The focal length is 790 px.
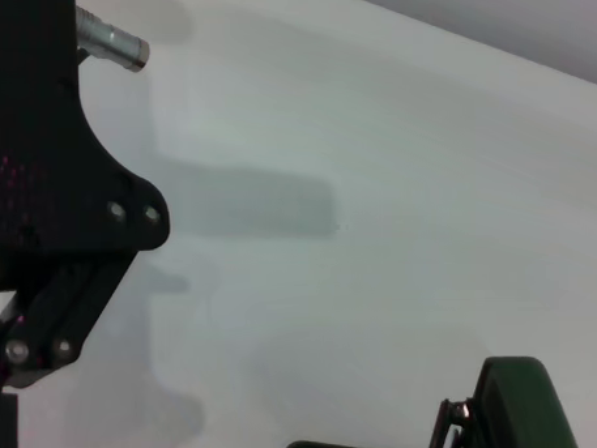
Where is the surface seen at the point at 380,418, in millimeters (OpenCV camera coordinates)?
(36, 85, 340)

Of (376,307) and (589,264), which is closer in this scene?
(376,307)

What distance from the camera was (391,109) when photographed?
1.797 feet

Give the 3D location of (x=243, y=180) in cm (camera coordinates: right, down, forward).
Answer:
(-3.0, -2.3, 42.7)

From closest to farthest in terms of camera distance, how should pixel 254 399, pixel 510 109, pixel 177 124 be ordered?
pixel 254 399
pixel 177 124
pixel 510 109

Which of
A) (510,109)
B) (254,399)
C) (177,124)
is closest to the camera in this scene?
(254,399)

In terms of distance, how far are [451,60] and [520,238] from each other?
214mm

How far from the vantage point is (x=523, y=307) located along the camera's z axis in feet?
1.423

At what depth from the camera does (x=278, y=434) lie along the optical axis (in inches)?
12.41

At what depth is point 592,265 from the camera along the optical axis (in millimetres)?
490

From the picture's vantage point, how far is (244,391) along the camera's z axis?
1.067 ft

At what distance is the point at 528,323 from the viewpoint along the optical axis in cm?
42.5

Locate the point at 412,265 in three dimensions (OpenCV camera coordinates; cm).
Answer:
(6.2, 2.3, 42.7)

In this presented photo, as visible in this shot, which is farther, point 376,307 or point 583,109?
point 583,109

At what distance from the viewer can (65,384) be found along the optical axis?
0.980ft

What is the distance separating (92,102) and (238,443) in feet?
0.697

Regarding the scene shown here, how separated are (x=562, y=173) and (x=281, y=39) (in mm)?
222

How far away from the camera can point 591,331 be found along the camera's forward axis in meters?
0.440

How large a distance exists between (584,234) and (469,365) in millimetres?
178

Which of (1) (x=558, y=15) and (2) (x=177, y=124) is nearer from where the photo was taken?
(2) (x=177, y=124)

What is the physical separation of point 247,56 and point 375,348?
240mm

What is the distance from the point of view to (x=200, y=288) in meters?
0.359

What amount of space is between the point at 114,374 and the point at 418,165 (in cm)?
26.5
